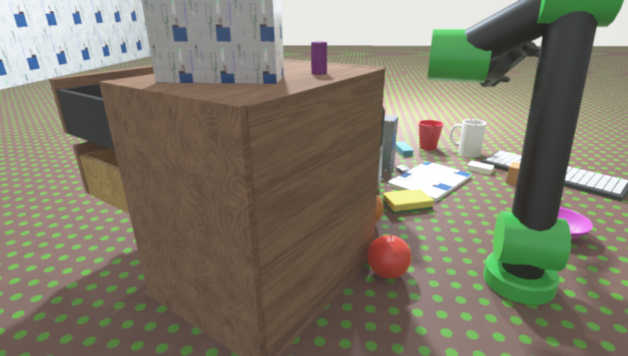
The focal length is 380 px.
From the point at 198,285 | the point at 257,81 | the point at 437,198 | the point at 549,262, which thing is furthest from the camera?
the point at 437,198

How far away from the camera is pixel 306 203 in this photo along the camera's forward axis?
19.89 inches

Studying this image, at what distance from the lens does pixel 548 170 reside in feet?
1.902

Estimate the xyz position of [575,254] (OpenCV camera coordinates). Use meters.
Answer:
(0.517, 0.150, 0.755)

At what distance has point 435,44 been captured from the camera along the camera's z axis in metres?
0.631

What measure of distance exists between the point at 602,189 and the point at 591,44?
2.009ft

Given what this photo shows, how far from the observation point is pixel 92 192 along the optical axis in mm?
707

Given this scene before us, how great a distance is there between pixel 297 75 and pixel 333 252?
277 millimetres

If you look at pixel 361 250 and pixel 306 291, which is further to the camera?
pixel 361 250

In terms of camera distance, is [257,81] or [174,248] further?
[174,248]

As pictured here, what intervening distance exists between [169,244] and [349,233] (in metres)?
0.281

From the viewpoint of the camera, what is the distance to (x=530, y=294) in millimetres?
615

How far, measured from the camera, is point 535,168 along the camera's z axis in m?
0.589

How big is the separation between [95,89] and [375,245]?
58.0 centimetres

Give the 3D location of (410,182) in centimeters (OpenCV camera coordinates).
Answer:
(26.5, 1.3, 104.4)

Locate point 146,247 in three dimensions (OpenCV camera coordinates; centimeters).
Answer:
(-26.2, 10.8, 59.5)

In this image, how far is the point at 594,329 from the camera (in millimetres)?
578

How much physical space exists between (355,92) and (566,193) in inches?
30.42

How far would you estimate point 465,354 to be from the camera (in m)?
0.539

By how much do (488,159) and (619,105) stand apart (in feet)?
4.066

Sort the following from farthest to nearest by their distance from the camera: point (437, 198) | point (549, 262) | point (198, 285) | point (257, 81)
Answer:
point (437, 198) > point (549, 262) > point (198, 285) > point (257, 81)

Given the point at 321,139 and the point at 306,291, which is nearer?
the point at 321,139

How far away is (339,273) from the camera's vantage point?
2.100ft
